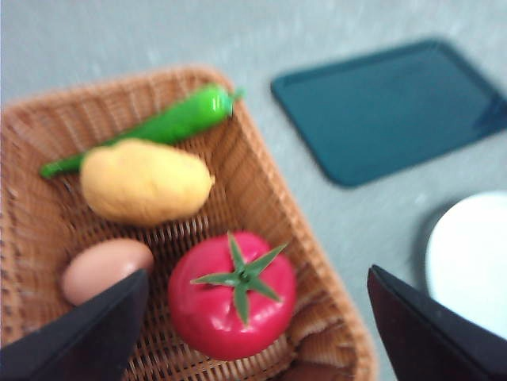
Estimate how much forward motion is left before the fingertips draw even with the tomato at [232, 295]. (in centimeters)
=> The remaining forward travel before the fingers are even with the tomato at [232, 295] is 6.9cm.
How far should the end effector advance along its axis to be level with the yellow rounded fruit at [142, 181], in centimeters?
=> Looking down the gripper's axis, the fingertips are behind the yellow rounded fruit at [142, 181] by 13.6cm.
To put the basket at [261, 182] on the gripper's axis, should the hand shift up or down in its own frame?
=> In the tool frame, the vertical direction toward the basket at [261, 182] is down.
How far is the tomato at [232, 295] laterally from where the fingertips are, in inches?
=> Lining my fingers up with the tomato at [232, 295] takes a sideways move of 0.7in to the left.
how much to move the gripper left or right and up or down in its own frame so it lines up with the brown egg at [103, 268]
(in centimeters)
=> To line the gripper up with the brown egg at [103, 268] in its own frame, it should move 10.5cm to the left and 6.1cm down.
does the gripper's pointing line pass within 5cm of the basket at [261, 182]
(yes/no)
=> Yes
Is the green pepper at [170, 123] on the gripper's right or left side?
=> Aligning the TCP with the green pepper at [170, 123] requires a shift to the left.
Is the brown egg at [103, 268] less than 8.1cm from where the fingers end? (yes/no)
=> No
